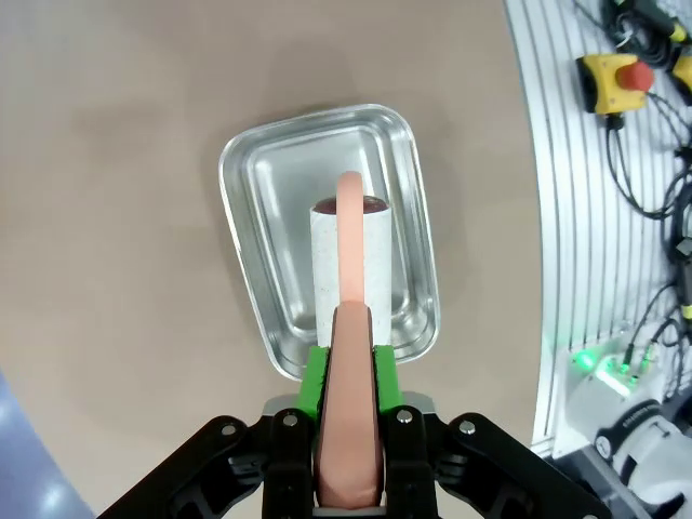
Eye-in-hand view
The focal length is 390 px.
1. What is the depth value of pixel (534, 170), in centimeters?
Its depth is about 30.9 cm.
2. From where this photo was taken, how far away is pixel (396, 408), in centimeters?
Estimated at 10.7 cm.
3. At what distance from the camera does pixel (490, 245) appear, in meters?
0.325 m or so.
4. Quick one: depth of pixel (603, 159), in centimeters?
Looks like 46.1 cm.
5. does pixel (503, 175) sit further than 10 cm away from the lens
yes
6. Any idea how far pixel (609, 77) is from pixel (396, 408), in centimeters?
About 49.8 cm, straight-line.
